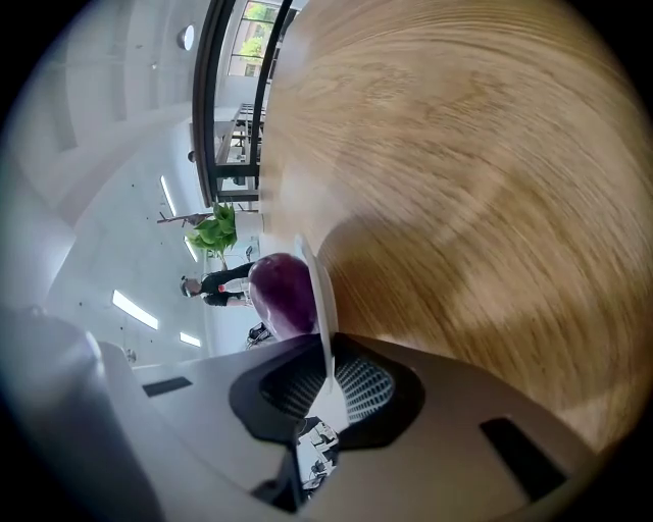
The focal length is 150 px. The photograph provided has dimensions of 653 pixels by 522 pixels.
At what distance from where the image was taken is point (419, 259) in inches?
2.42

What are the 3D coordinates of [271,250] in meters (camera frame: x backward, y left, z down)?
(-0.377, 0.146, -0.020)

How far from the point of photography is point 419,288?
6.3 centimetres

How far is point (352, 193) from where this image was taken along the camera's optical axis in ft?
0.30

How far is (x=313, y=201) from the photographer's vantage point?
14.0 centimetres

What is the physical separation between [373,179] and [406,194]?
22 millimetres

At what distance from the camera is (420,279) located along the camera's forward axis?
0.06 metres

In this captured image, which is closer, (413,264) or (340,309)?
(413,264)

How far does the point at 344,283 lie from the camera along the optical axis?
112mm

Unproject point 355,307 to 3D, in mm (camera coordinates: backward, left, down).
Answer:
(-105, -18, 35)

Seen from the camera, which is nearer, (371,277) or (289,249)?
(371,277)

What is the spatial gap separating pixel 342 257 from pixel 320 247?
0.03m

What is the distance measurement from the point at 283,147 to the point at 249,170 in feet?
1.60

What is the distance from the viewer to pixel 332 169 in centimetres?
10.6

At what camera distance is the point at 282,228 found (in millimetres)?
261

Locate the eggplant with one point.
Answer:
(280, 291)

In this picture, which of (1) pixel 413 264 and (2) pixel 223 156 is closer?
(1) pixel 413 264

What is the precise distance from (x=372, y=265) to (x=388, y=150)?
0.06 meters
